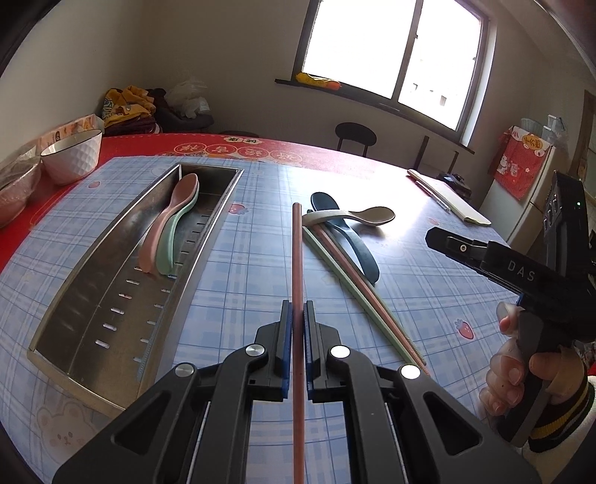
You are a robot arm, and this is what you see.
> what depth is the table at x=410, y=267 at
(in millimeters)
253 millimeters
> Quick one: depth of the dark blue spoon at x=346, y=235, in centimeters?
24.5 centimeters
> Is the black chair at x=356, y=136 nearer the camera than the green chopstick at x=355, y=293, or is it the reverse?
the green chopstick
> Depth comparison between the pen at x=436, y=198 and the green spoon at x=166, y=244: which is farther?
the pen
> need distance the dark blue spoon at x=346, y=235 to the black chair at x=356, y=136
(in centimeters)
114.8 centimeters
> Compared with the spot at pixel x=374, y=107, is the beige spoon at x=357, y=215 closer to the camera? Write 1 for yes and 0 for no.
1
